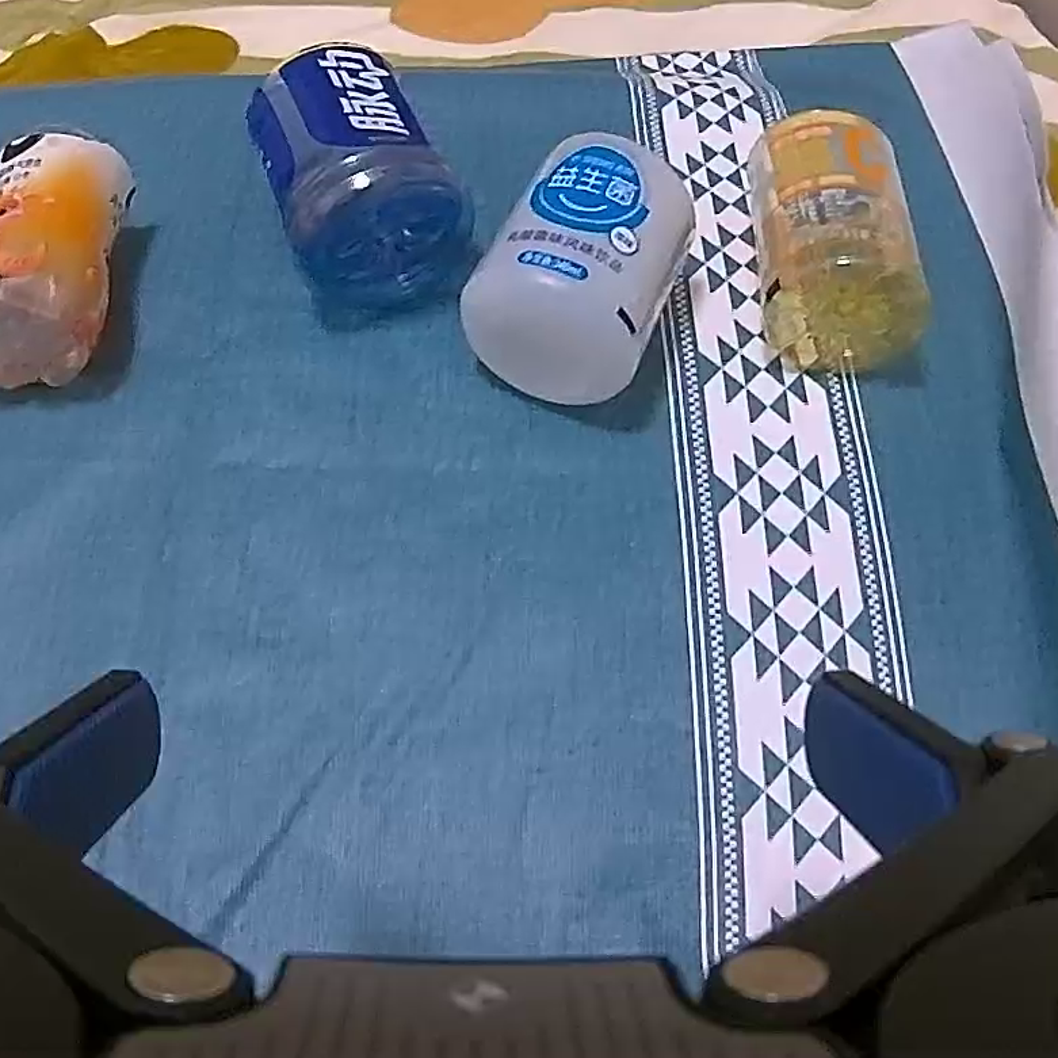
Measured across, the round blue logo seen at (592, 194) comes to 3.5 centimeters.
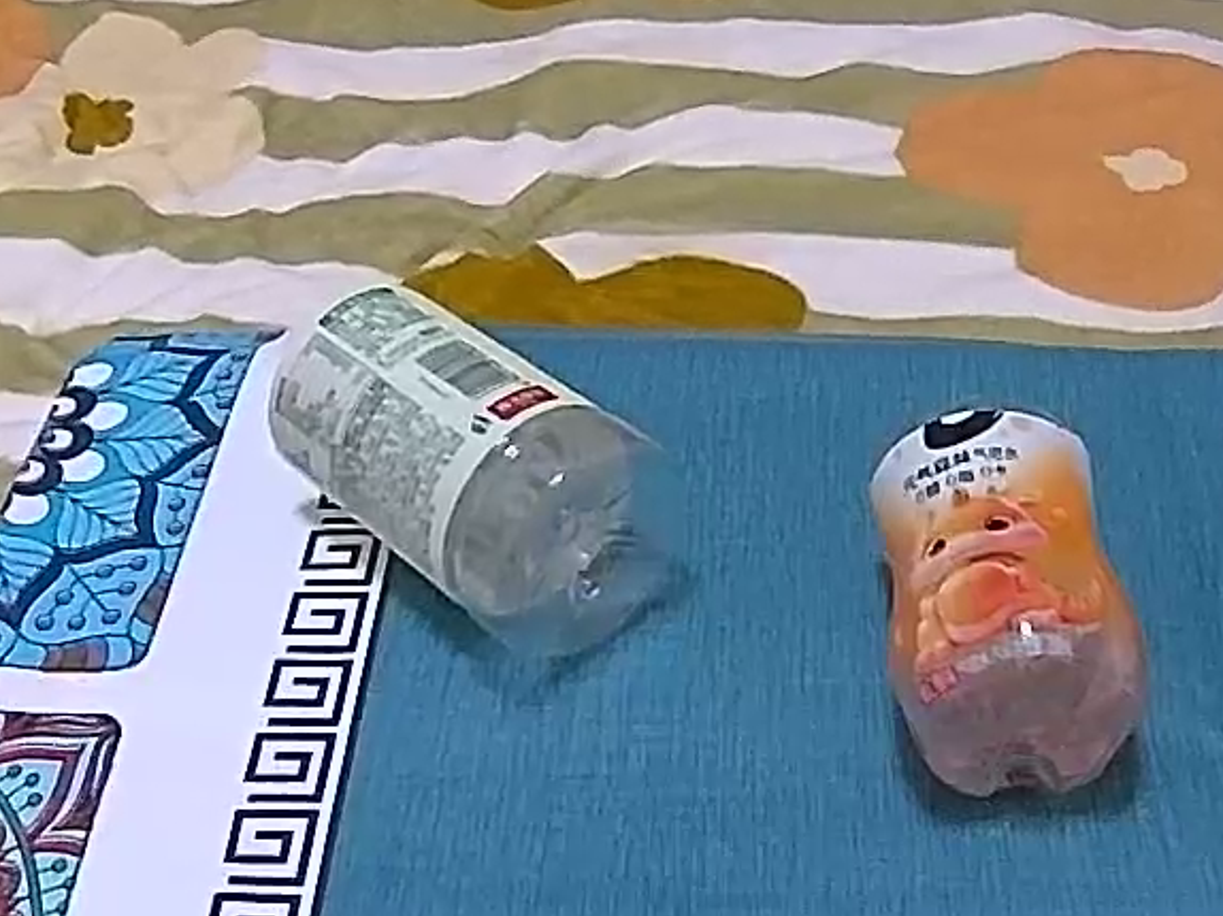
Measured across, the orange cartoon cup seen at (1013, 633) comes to 5.3 centimeters.
